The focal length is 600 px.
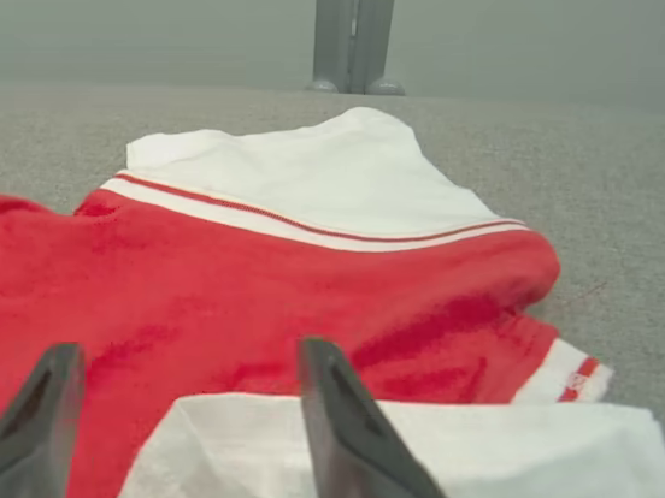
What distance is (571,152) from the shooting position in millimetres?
319

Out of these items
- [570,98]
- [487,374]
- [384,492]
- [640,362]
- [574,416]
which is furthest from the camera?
[570,98]

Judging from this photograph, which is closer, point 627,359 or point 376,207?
point 627,359

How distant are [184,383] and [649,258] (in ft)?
0.58

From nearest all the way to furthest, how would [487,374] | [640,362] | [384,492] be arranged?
[384,492] → [487,374] → [640,362]

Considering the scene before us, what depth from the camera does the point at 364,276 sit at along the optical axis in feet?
0.70

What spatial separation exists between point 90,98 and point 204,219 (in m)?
0.19

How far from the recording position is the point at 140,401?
167 millimetres

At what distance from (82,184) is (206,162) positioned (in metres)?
0.06

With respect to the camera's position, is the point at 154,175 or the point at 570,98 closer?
the point at 154,175

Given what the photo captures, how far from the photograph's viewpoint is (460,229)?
23.9 cm

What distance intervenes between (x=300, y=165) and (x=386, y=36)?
0.42 meters

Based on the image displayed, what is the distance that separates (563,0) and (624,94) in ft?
0.39

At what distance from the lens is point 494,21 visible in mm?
647

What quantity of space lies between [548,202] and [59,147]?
0.23 meters

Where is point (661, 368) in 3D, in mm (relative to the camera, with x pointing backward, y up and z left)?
(-208, -37, -97)

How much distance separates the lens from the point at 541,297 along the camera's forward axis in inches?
8.36

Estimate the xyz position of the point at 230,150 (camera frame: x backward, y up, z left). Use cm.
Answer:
(-28.2, 4.6, 4.7)

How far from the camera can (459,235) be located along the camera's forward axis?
0.23 m

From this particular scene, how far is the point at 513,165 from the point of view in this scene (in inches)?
11.95

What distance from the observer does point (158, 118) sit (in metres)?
0.33

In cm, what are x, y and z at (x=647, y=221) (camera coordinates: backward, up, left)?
(-27.2, 0.9, -11.9)
